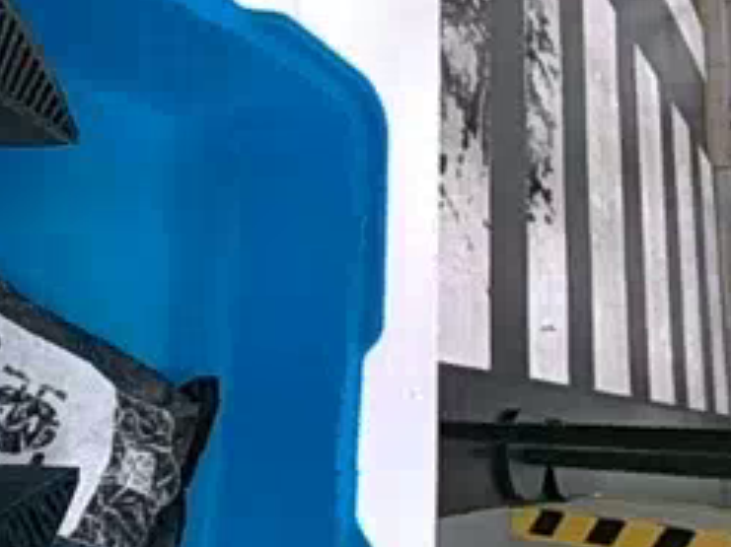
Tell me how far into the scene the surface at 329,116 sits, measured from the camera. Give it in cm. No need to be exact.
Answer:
29 cm
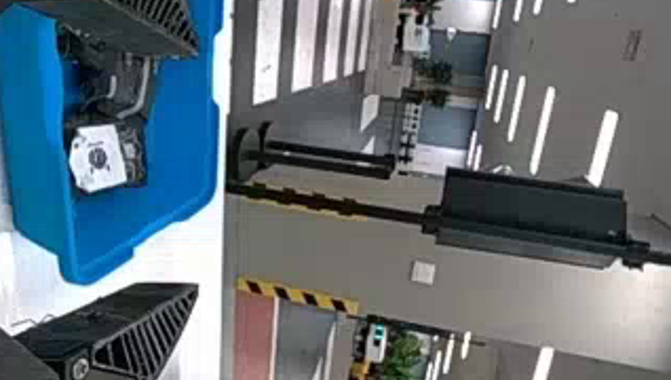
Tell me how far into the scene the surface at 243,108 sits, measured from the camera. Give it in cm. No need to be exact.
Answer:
268 cm
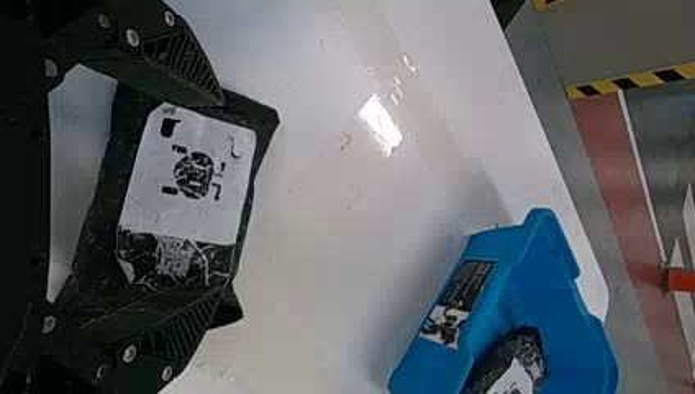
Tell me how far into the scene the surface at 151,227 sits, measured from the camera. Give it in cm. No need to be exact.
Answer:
17 cm
